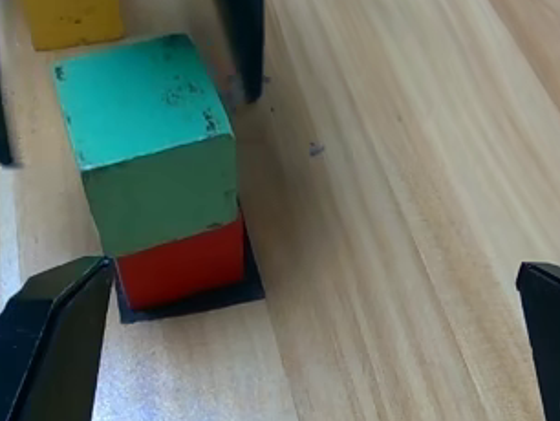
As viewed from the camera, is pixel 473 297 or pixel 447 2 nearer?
pixel 473 297

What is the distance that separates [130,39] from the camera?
0.993 feet

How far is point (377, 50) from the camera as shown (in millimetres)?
310

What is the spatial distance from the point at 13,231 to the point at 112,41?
0.099m

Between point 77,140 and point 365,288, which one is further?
point 365,288

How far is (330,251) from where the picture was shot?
0.817ft

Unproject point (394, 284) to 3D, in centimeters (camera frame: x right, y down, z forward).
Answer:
(3.8, 2.5, 24.1)

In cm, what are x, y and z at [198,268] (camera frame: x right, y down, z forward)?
(-2.5, 1.8, 22.3)

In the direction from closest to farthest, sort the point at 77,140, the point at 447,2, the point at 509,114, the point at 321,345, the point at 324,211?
the point at 77,140 < the point at 321,345 < the point at 324,211 < the point at 509,114 < the point at 447,2

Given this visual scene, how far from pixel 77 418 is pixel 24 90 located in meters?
0.203

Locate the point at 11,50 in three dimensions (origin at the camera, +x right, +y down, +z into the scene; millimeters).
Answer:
(-108, -64, 289)

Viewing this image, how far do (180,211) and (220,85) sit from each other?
112mm

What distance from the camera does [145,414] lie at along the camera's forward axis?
212 mm

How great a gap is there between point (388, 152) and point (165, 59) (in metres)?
0.112

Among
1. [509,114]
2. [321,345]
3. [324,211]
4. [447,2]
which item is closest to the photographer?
[321,345]

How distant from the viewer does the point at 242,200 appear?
261 millimetres

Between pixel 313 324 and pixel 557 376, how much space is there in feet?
0.403

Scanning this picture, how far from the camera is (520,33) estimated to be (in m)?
0.319

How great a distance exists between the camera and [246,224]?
10.03 inches

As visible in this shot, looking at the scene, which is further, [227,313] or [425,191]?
[425,191]

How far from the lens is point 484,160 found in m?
0.275

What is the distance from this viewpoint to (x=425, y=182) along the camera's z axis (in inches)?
10.57

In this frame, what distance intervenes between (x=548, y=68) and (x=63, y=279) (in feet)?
0.828
